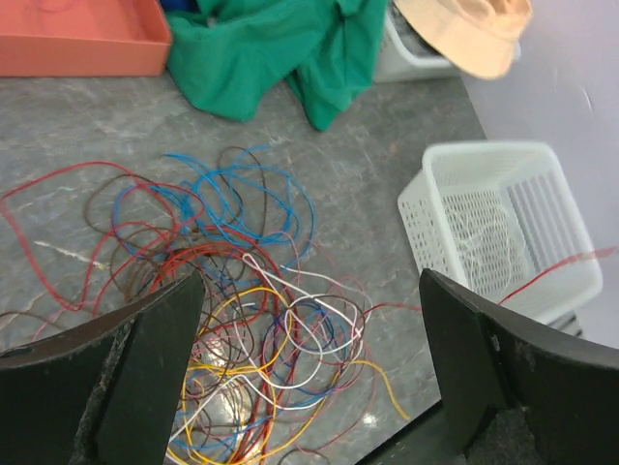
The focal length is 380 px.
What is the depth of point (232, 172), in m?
0.45
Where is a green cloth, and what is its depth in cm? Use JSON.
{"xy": [314, 44], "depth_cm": 48.8}
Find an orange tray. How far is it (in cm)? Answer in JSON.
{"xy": [50, 38], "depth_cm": 33.2}
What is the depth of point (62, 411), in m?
0.07
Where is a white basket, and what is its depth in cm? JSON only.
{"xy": [488, 210], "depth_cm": 67.9}
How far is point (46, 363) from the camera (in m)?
0.06
